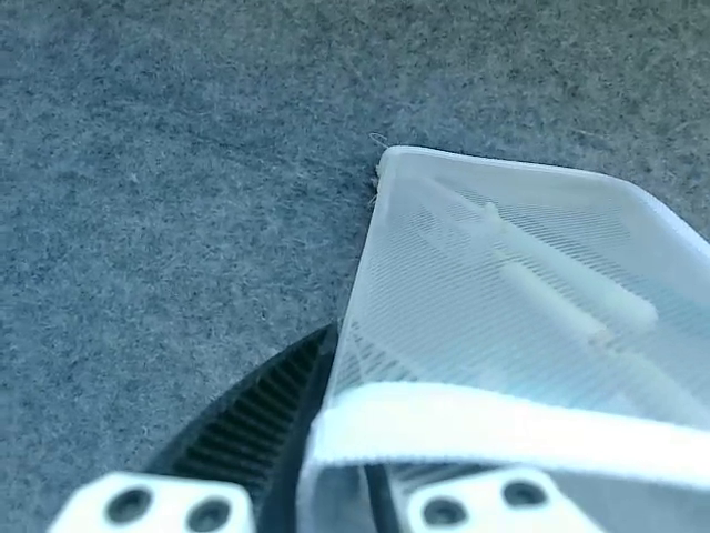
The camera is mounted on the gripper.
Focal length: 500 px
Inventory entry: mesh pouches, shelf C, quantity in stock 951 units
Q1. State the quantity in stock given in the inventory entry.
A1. 951 units

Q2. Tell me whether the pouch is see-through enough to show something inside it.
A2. Yes, it is.

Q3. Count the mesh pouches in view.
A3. There is one mesh pouch.

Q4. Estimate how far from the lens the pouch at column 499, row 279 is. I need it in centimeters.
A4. Approx. 24.7 cm

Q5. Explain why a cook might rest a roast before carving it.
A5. Resting lets the juices settle back through the meat so that fewer run out when it is cut.

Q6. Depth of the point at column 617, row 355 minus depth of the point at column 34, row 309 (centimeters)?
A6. Approx. -3.6 cm

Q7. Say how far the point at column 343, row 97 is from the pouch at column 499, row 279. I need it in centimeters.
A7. Approx. 12.7 cm

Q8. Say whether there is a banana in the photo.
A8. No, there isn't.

